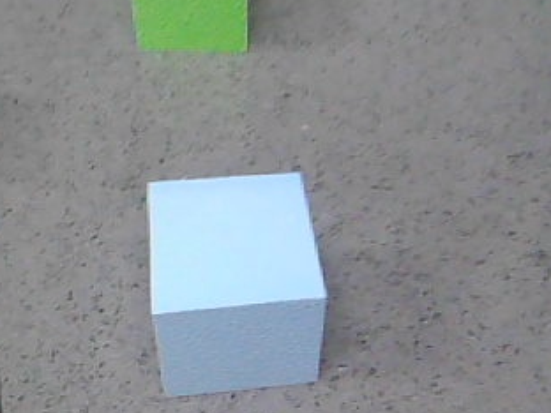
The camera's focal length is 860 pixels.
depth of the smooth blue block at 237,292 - 30.0 centimetres.
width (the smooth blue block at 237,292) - 5.9 centimetres.
